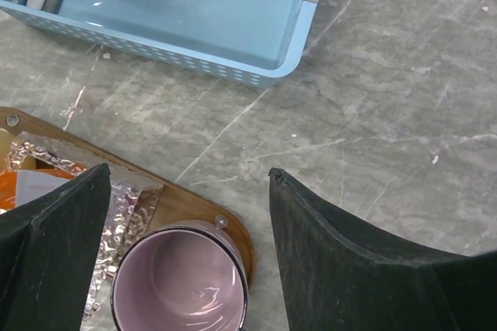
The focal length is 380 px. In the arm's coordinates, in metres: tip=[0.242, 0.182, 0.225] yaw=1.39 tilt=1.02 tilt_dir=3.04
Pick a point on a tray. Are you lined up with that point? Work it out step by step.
Tray: pixel (182, 205)
Where the gripper would land if it went straight down: (223, 180)
Error right in the image: about -0.035 m
Error up in the image: about -0.023 m
Image right, in the arm's axes = (cos(yaw), sin(yaw)) = (cos(1.39), sin(1.39)) = (0.180, 0.984)
Image up, in the arm's axes = (-sin(yaw), cos(yaw)) = (-0.984, 0.180)
Move = error right * image right + error up * image up = -0.035 * (0.180, 0.984) + (-0.023) * (-0.984, 0.180) = (0.016, -0.039) m
Target = tip + move = (0.242, 0.182) + (0.016, -0.039) = (0.258, 0.143) m
Length of the move = sqrt(0.016^2 + (-0.039)^2) = 0.042 m
Lined up (within 0.02 m)? 0.042 >= 0.02, so no
